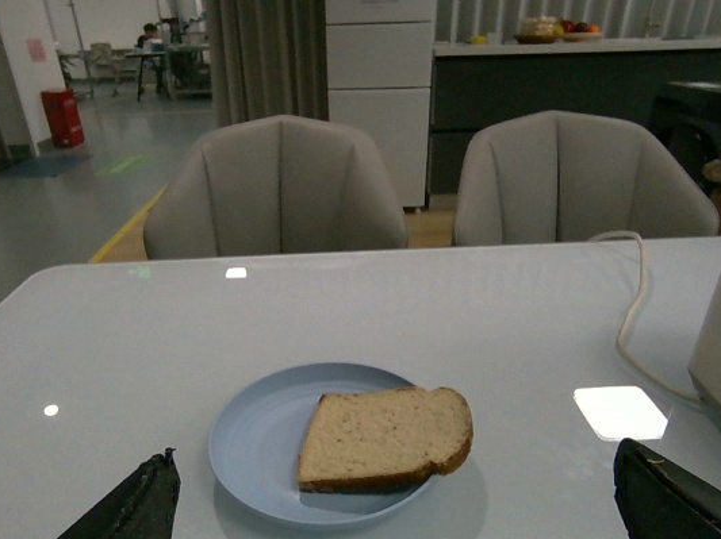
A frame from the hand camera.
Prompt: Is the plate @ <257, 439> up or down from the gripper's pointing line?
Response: Down

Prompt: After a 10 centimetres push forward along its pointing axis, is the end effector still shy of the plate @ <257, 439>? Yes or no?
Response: Yes

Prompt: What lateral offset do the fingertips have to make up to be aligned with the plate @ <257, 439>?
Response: 0.073 metres left

